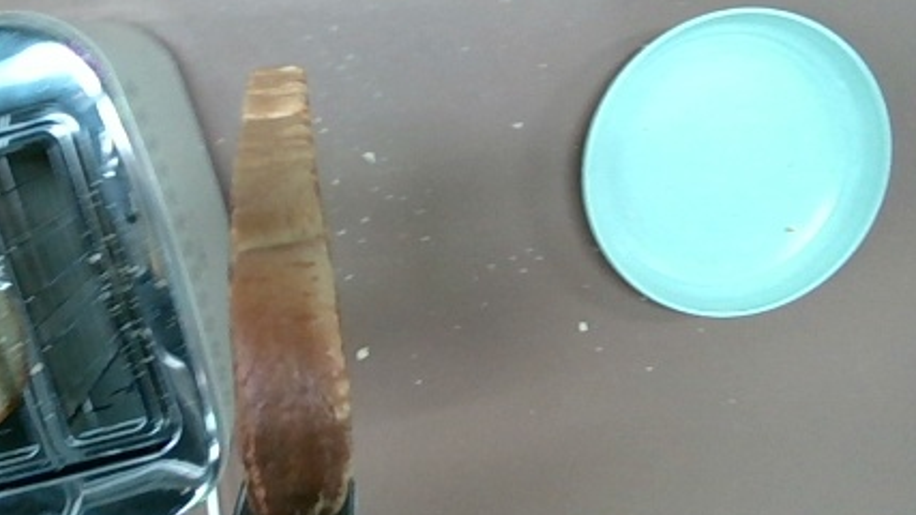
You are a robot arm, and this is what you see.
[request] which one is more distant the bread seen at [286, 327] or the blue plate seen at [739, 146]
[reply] the blue plate
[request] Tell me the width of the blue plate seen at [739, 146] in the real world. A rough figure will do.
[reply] 20 centimeters
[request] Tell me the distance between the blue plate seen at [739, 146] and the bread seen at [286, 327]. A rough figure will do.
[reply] 48 centimeters
